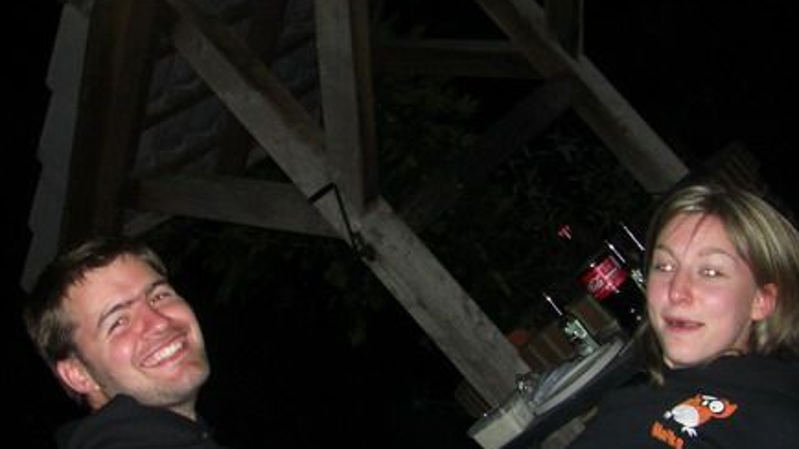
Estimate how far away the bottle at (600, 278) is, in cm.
340.0
